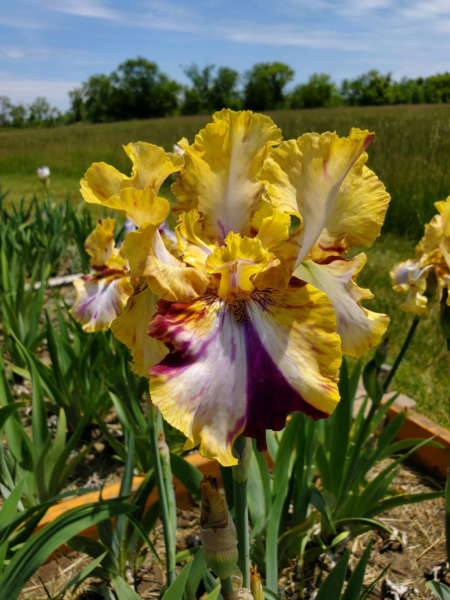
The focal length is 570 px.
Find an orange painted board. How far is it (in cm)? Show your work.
Pixel: (114, 492)
Edge pixels: (37, 526), (219, 468)
Size in the image = √((219 - 37)² + (526 - 468)²) = 191 px
Actual size ≈ 17.4 cm
Depth = focal length × actual size / size in the image = 570 × 17.4 / 191 = 51.9 cm
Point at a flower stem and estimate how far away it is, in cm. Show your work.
Pixel: (164, 489)
Edge pixels: (151, 405), (173, 579)
Size in the image = √((173 - 151)² + (579 - 405)²) = 175 px
Actual size ≈ 11.4 cm
Depth = focal length × actual size / size in the image = 570 × 11.4 / 175 = 37.1 cm
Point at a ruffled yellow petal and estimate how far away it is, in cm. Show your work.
Pixel: (245, 365)
Edge pixels: (151, 397), (335, 333)
Size in the image = √((335 - 151)² + (397 - 333)²) = 195 px
Actual size ≈ 8.0 cm
Depth = focal length × actual size / size in the image = 570 × 8.0 / 195 = 23.4 cm
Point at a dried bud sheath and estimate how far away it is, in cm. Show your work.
Pixel: (216, 531)
Edge pixels: (208, 475), (225, 579)
Size in the image = √((225 - 208)² + (579 - 475)²) = 105 px
Actual size ≈ 4.5 cm
Depth = focal length × actual size / size in the image = 570 × 4.5 / 105 = 24.4 cm
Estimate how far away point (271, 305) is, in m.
0.253
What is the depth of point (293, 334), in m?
0.241
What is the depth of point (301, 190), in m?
0.249
